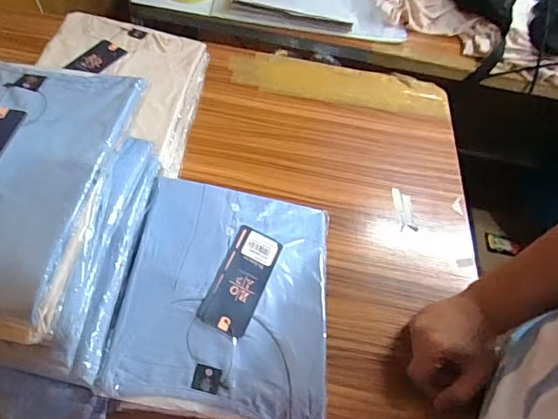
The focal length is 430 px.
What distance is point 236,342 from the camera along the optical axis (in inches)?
16.80

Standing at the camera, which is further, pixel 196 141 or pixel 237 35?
pixel 237 35

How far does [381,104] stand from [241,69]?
263 mm

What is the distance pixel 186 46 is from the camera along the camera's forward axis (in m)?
0.610

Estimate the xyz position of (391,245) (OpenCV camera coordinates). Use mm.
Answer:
(155, 50, 657)

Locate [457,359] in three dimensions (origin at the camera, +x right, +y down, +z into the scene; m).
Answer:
(0.191, 0.165, 0.525)

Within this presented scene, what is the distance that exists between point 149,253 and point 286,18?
24.48 inches

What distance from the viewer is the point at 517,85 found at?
941mm

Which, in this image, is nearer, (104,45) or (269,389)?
(269,389)

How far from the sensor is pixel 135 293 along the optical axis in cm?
43.0

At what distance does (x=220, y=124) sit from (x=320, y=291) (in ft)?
1.149

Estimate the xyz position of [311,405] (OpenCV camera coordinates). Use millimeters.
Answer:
(27, 184, 424)

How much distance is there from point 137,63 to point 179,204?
214 mm

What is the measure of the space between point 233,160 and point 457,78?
536mm

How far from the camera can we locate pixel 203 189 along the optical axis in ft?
1.690

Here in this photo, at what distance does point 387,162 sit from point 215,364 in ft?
1.517

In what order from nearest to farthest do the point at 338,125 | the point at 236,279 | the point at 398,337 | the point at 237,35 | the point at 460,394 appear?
the point at 236,279 < the point at 460,394 < the point at 398,337 < the point at 338,125 < the point at 237,35

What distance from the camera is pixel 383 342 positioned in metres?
0.578

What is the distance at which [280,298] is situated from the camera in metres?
0.463

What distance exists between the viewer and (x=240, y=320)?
0.437 metres

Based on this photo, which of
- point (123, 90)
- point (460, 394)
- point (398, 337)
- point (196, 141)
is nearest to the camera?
point (123, 90)

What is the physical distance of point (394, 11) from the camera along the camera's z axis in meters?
0.941

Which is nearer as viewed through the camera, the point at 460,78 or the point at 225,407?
the point at 225,407
